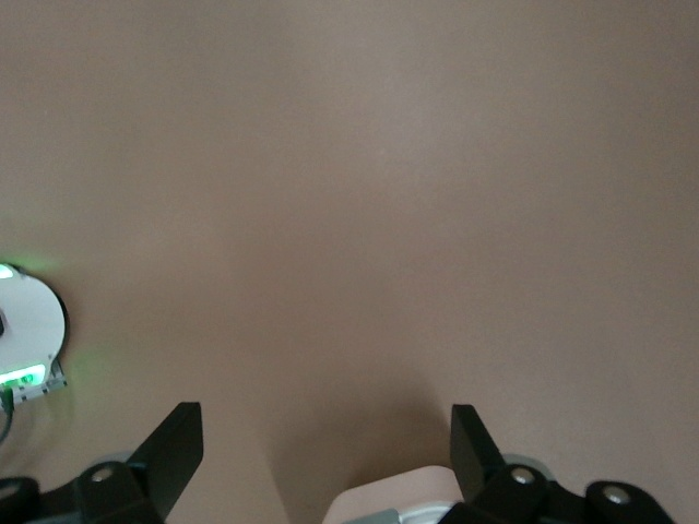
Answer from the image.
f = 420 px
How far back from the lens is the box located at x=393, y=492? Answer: 49 centimeters
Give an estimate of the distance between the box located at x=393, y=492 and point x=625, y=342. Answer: 34 centimeters
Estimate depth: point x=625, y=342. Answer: 52 centimeters
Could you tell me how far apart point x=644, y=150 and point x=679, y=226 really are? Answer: 10 centimeters
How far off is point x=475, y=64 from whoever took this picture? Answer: 54 centimeters
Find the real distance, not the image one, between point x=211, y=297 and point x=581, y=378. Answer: 51 centimeters
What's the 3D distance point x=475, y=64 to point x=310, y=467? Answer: 58 centimeters
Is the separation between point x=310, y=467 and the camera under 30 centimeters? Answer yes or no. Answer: no
